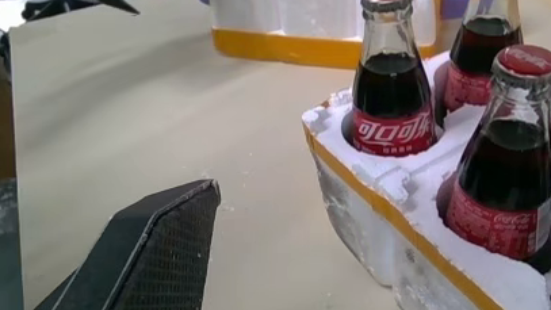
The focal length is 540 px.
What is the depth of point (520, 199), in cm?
25.2
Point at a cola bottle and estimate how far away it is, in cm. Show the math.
Location: (489, 30)
Edge pixels: (461, 26), (522, 41)
Size in the image = sqrt((522 - 461)^2 + (41 - 26)^2) = 63 px
Real size: about 3.9 cm
Depth = focal length * real size / size in the image = 540 * 3.9 / 63 = 33.4 cm
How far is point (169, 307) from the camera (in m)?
0.076
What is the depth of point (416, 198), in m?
0.291
